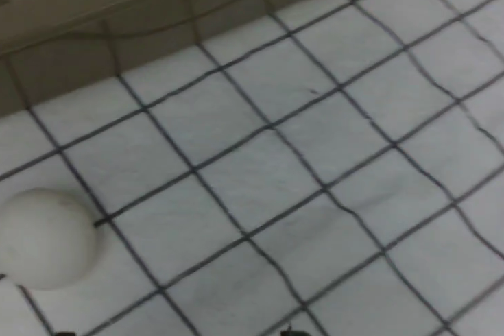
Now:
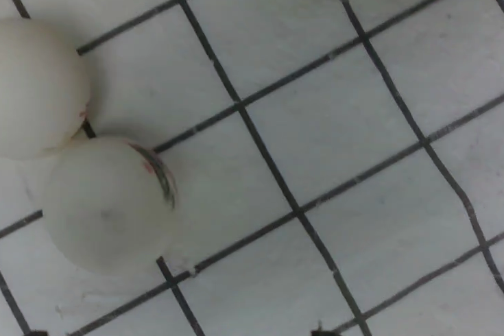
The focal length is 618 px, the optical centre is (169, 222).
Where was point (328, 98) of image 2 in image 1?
[82, 261]
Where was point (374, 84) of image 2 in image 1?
[118, 249]
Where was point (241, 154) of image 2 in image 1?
[11, 309]
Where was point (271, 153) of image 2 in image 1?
[37, 307]
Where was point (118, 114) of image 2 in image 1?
out of view
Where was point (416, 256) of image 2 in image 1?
out of view
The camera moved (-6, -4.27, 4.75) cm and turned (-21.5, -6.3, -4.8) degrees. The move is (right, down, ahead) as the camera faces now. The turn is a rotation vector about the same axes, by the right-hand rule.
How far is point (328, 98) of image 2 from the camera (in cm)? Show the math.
Same point in image 1: (82, 261)
Lens distortion: small
With the camera's turn undone = (82, 261) rotated by (21.5, 6.3, 4.8) degrees = (156, 18)
Parallax in x = 156 - 328 = -172 px
Pixels from centre = 156 - 169 = -13 px
Depth = (focal length · move right - pixels from centre · move ahead) / parallax = (618 · (-6) - (-13) · 4.75) / (-172) = (-3708 - (-61.75)) / (-172) = -3646.25 / (-172) = 21.2 cm
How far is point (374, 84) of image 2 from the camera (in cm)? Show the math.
Same point in image 1: (118, 249)
Lens distortion: small
With the camera's turn undone = (118, 249) rotated by (21.5, 6.3, 4.8) degrees = (194, 8)
Parallax in x = 194 - 374 = -180 px
Pixels from centre = 194 - 169 = 25 px
Depth = (focal length · move right - pixels from centre · move ahead) / parallax = (618 · (-6) - 25 · 4.75) / (-180) = (-3708 - 118.75) / (-180) = -3826.75 / (-180) = 21.3 cm
